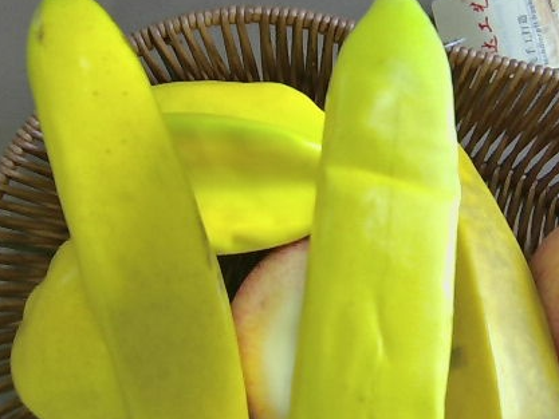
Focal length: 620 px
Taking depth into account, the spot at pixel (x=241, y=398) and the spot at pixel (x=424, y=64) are 11 centimeters apart.
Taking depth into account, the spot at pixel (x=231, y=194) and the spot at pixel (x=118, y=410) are 8 centimeters apart.
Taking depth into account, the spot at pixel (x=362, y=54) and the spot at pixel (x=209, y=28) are 13 centimeters apart.
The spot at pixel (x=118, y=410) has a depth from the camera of 21 centimeters.
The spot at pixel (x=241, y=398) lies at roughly 18 centimeters from the camera.
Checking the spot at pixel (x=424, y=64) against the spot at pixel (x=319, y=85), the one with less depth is the spot at pixel (x=424, y=64).
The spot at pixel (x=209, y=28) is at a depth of 24 centimeters.
